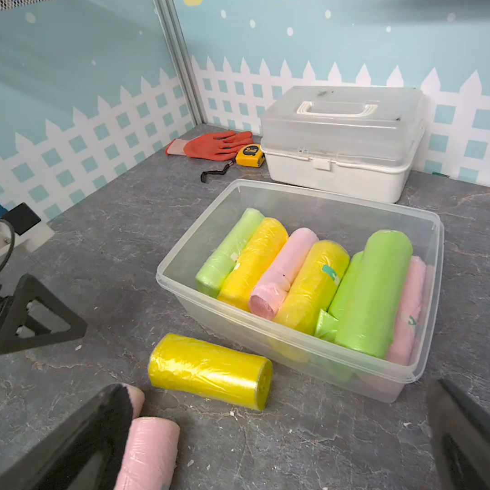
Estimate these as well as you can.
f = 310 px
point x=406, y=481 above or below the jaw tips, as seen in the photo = below
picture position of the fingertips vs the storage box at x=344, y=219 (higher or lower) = lower
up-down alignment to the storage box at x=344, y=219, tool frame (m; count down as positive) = 0.09
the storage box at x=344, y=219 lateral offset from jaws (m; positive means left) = -0.09
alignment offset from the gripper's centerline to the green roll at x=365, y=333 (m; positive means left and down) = [-0.08, 0.11]
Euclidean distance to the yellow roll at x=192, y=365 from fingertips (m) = 0.26
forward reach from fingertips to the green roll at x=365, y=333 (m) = 0.15
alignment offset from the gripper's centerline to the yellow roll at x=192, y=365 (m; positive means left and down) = [0.09, 0.17]
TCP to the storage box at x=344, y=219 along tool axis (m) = 0.33
